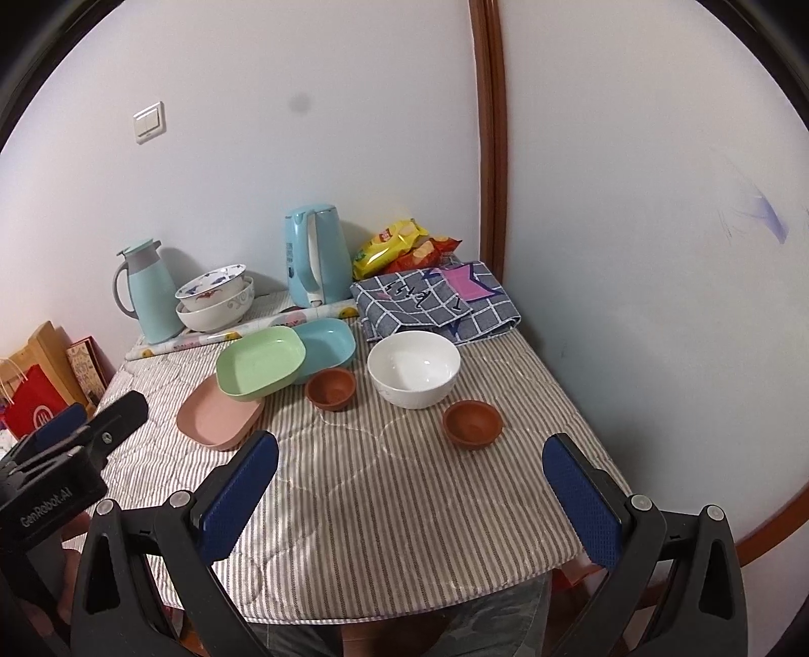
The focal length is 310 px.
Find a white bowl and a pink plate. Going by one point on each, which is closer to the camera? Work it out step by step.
White bowl: at (414, 368), depth ~ 44.7 cm
Pink plate: at (212, 418), depth ~ 39.9 cm
Comparison: 39.9 < 44.7
Closer to the camera: pink plate
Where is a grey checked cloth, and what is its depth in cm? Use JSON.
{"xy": [459, 302], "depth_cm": 54.9}
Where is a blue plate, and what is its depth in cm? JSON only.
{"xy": [329, 343], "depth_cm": 52.8}
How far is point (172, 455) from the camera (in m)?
0.34
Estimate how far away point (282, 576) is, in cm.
23.4
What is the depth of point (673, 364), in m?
0.31
